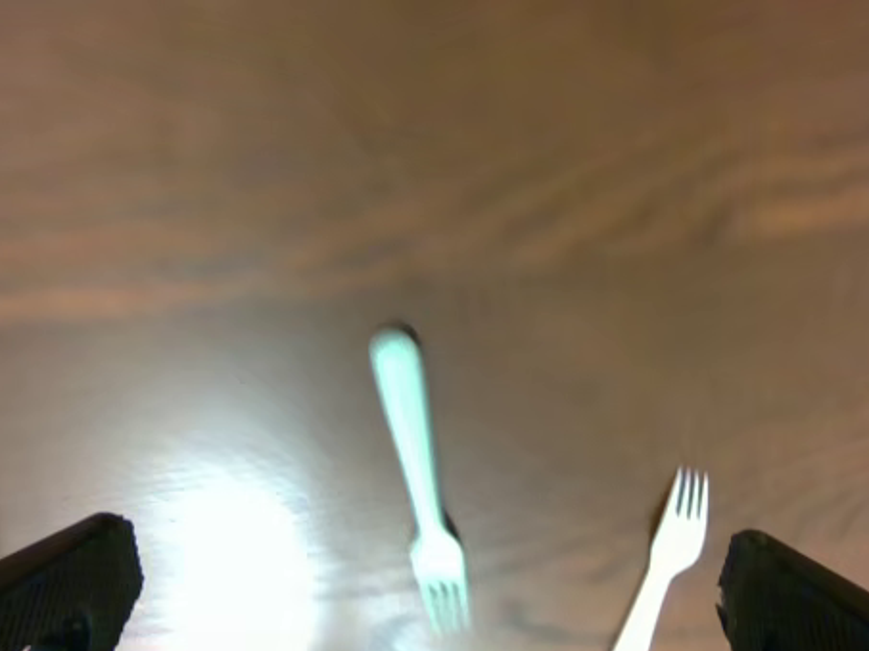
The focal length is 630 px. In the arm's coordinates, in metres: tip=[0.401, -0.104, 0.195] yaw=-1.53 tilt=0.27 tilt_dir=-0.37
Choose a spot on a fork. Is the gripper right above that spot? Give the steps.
Fork: at (436, 554)
Spot straight below the gripper: (379, 335)
Offset right in the image ≈ 0.030 m
Offset up in the image ≈ -0.118 m
Image right, in the arm's axes = (cos(yaw), sin(yaw)) = (cos(-1.53), sin(-1.53)) = (0.041, -0.999)
Image up, in the arm's axes = (-sin(yaw), cos(yaw)) = (0.999, 0.041)
Move = offset right · image right + offset up · image up = 0.030 · (0.041, -0.999) + (-0.118) · (0.999, 0.041) = (-0.117, -0.035) m
New position = tip + move = (0.401, -0.104) + (-0.117, -0.035) = (0.284, -0.139) m
Distance to move = √((-0.117)² + (-0.035)²) = 0.122 m
Lined up (within 0.02 m)? 0.122 ≥ 0.02, so no
